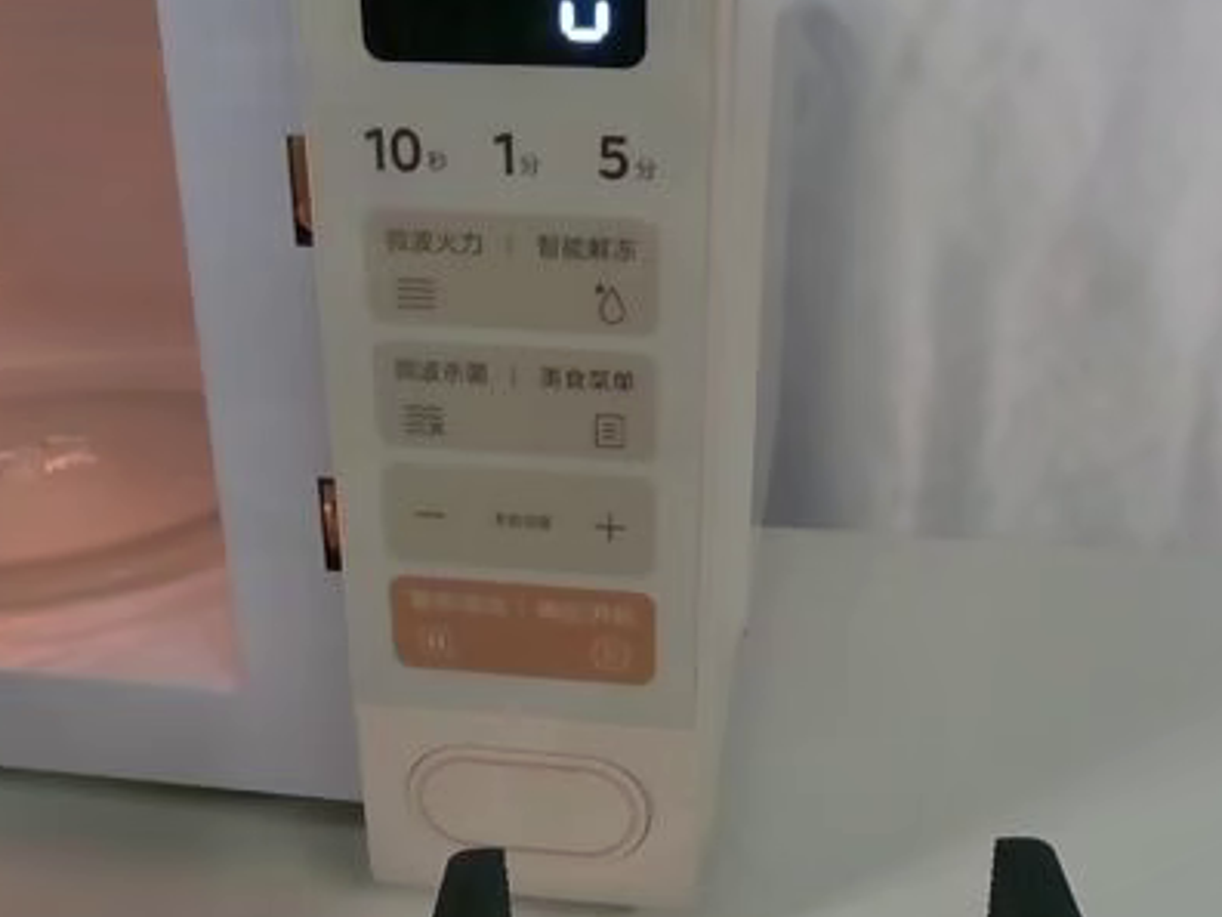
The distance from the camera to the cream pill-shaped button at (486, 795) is 0.287 metres.
